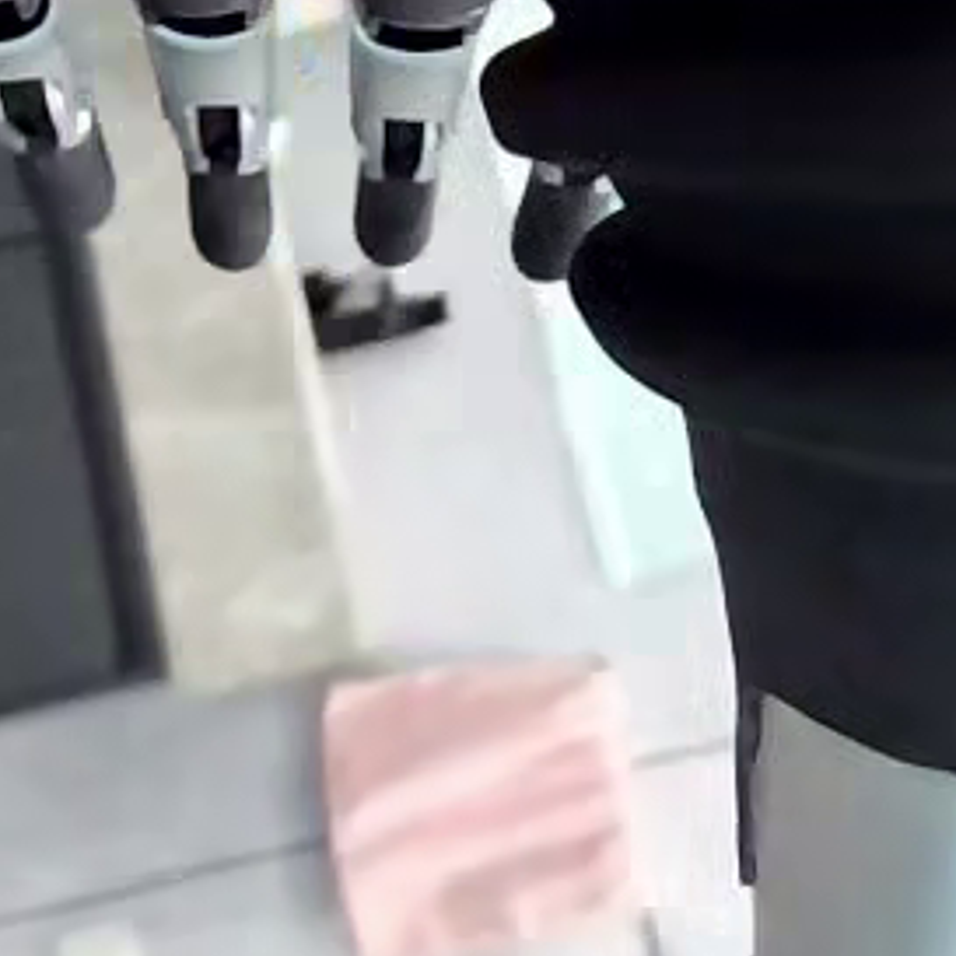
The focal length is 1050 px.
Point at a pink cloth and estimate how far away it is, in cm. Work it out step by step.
Location: (478, 810)
Opposite edges: (328, 828), (627, 793)
Size in the image = sqrt((627 - 328)**2 + (828 - 793)**2) = 301 px
Actual size ~ 32.1 cm
Distance = focal length * actual size / size in the image = 1050 * 32.1 / 301 = 112.0 cm
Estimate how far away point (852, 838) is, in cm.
10.9
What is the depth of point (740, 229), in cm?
6.7
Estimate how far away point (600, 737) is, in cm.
113.9
